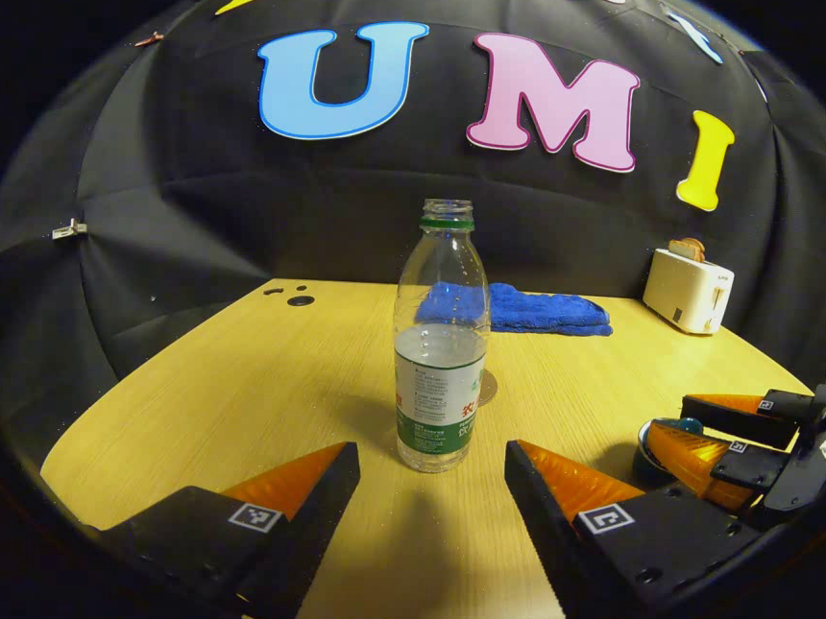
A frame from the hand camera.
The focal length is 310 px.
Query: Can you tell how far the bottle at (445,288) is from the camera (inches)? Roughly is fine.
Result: 7in.
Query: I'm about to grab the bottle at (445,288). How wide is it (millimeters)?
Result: 57mm.
